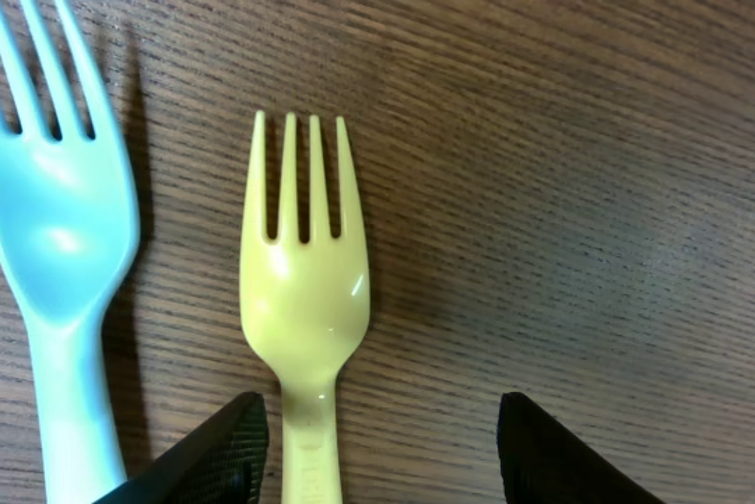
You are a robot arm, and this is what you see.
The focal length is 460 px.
Prompt: left/right distance from the fingertips to the light blue fork at (60,198)
I need it in millimetres. A rough figure will do. Tell me briefly.
Response: About 59 mm to the left.

Prompt: End effector frame, image vertical: up or down toward the light blue fork at (60,198)? Tell me briefly.
Response: Camera frame says up.

Prompt: How far forward must the end effector still travel before its fingertips draw level with the light blue fork at (60,198) in millimetres? A rough figure will do. Tell me briefly.
Response: I'd say 8 mm.

